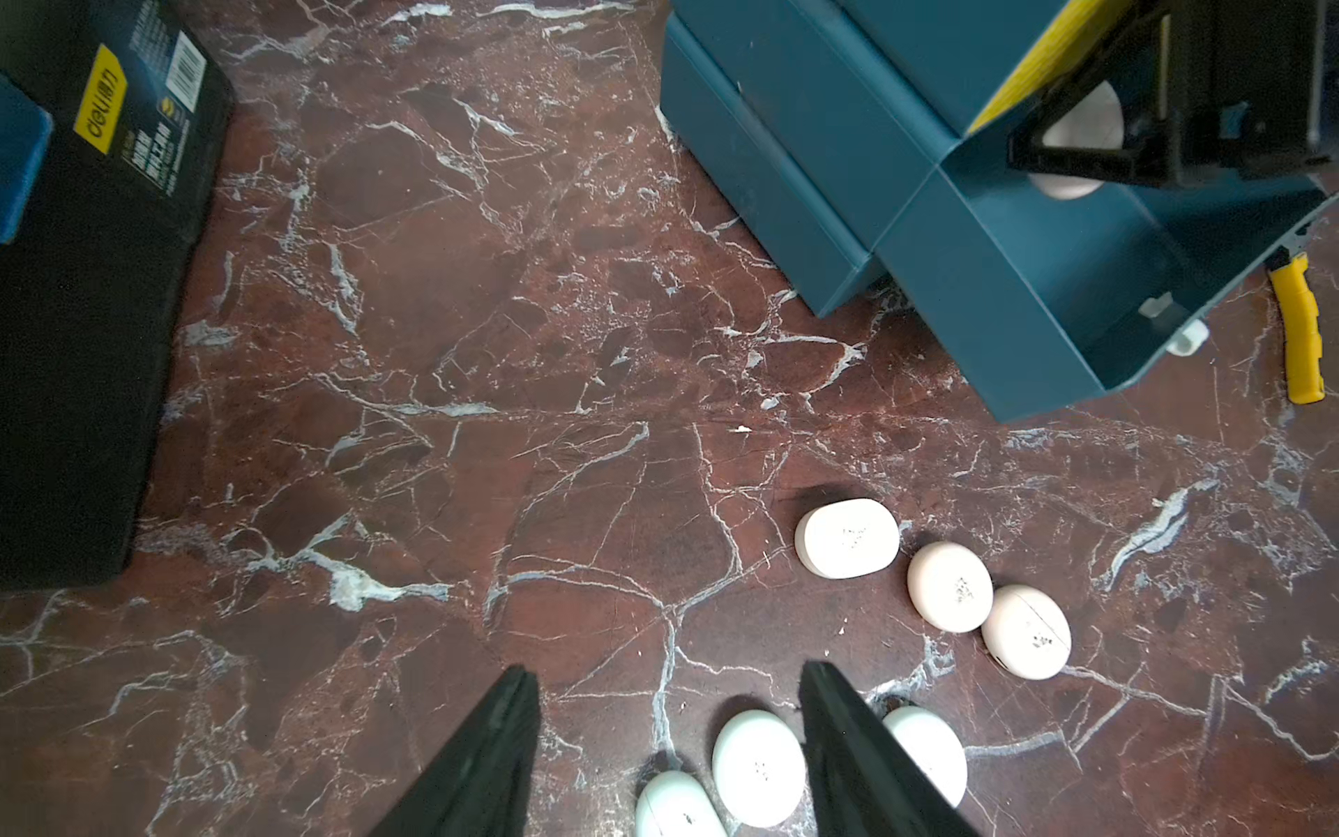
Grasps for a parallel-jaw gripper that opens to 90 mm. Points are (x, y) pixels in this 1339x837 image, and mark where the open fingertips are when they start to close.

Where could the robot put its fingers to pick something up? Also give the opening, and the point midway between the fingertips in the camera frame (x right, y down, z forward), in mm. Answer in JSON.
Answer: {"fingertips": [[771, 508], [904, 567]], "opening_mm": 90, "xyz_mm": [107, 72, 295]}

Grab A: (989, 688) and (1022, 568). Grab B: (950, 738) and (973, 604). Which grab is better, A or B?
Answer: A

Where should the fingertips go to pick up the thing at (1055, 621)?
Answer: [[963, 653], [988, 560]]

